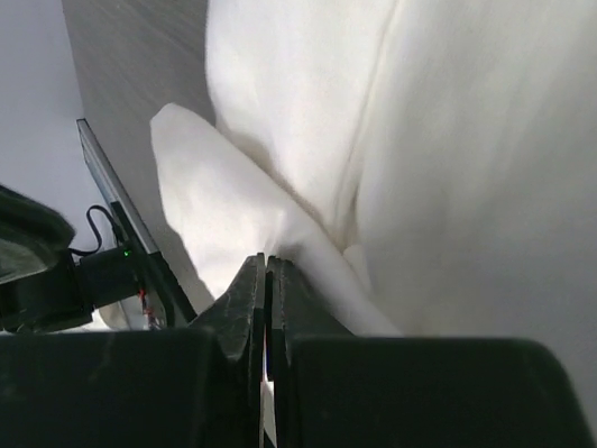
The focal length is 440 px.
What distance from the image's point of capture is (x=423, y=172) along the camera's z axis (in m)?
0.107

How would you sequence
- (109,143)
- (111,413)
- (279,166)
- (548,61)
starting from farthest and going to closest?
(109,143), (279,166), (548,61), (111,413)

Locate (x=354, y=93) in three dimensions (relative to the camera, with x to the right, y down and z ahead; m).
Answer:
(0.015, -0.035, 0.117)

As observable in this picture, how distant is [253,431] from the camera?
6.5cm

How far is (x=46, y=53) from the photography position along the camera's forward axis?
600mm

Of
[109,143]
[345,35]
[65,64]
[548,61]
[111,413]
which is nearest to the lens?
[111,413]

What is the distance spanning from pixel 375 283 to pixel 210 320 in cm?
5.6

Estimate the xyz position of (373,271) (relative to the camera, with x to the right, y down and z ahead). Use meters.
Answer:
(0.021, 0.013, 0.127)

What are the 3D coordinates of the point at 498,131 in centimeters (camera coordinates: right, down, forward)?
(4.1, -1.9, 9.1)

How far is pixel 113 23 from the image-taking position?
1.111ft

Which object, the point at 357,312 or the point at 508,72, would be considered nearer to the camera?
the point at 508,72

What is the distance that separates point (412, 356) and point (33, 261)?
0.535 ft

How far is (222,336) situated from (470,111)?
69mm

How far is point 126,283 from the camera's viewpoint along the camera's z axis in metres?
0.493

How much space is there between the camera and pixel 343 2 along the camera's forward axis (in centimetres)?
10.9

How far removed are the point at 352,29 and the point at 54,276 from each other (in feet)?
1.458

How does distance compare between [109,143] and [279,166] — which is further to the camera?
[109,143]

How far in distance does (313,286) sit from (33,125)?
685 millimetres

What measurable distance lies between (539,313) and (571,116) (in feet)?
0.139

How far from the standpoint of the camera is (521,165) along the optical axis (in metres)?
0.089

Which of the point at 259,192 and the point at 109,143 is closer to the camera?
the point at 259,192

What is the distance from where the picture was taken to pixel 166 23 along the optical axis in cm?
24.1

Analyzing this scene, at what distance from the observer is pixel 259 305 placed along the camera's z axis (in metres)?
0.097
